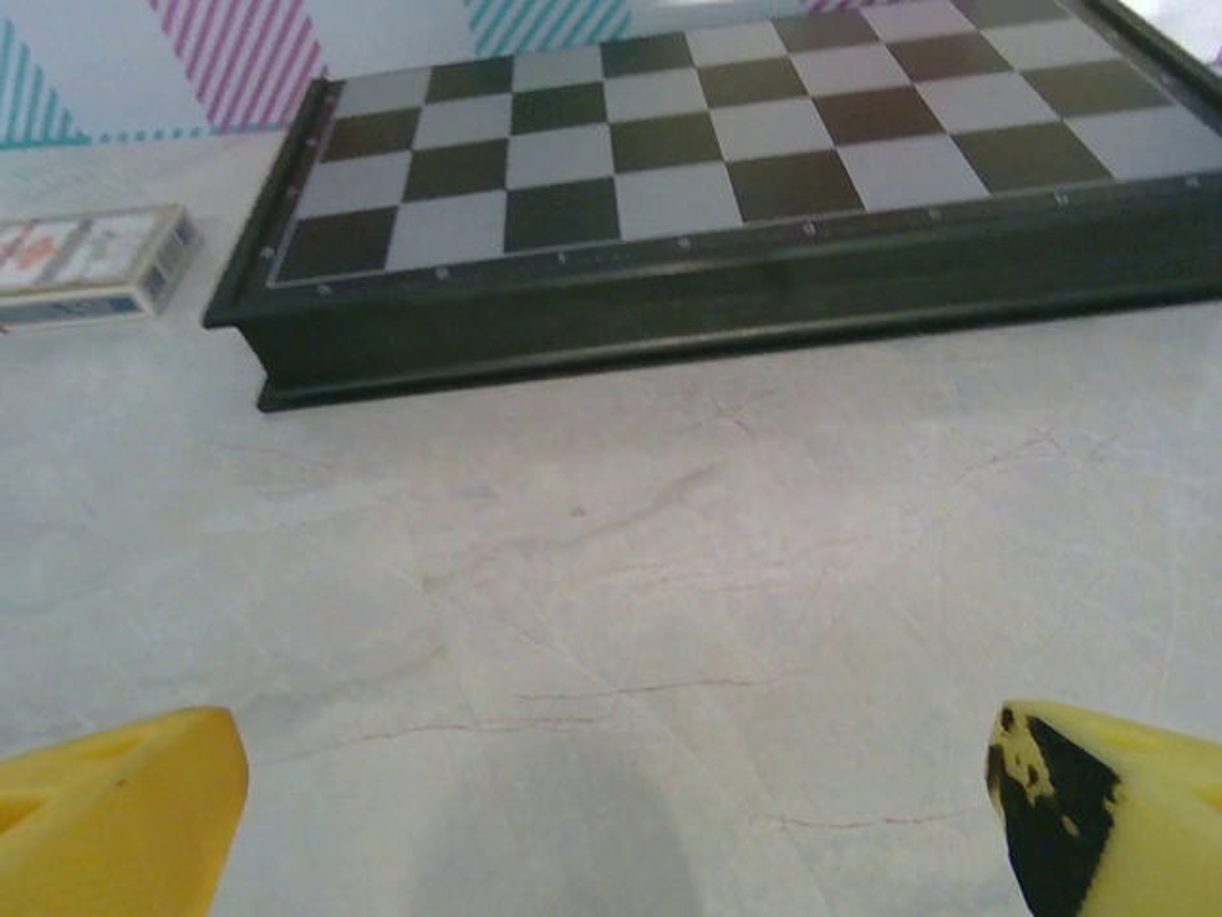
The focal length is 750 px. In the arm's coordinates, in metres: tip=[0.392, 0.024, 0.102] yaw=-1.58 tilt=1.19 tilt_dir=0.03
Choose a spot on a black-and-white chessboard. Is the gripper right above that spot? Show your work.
Black-and-white chessboard: at (726, 172)
Going straight down, the gripper lands at: (650, 904)
Error right in the picture ≈ 0.038 m
Error up in the picture ≈ 0.216 m
Picture right, in the arm's axes = (cos(yaw), sin(yaw)) = (cos(-1.58), sin(-1.58)) = (-0.009, -1.000)
Picture up, in the arm's axes = (-sin(yaw), cos(yaw)) = (1.000, -0.009)
Move = error right × picture right + error up × picture up = 0.038 × (-0.009, -1.000) + 0.216 × (1.000, -0.009) = (0.216, -0.040) m
Target = tip + move = (0.392, 0.024) + (0.216, -0.040) = (0.608, -0.016) m
Length of the move = √(0.216² + (-0.040)²) = 0.220 m
Lined up (within 0.02 m)? 0.220 ≥ 0.02, so no
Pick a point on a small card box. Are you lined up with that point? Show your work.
Small card box: at (86, 258)
Going straight down, the gripper lands at: (650, 904)
Error right in the picture ≈ -0.230 m
Error up in the picture ≈ 0.241 m
Picture right, in the arm's axes = (cos(yaw), sin(yaw)) = (cos(-1.58), sin(-1.58)) = (-0.009, -1.000)
Picture up, in the arm's axes = (-sin(yaw), cos(yaw)) = (1.000, -0.009)
Move = error right × picture right + error up × picture up = -0.230 × (-0.009, -1.000) + 0.241 × (1.000, -0.009) = (0.243, 0.228) m
Target = tip + move = (0.392, 0.024) + (0.243, 0.228) = (0.635, 0.252) m
Length of the move = √(0.243² + 0.228²) = 0.333 m
Lined up (within 0.02 m)? 0.333 ≥ 0.02, so no
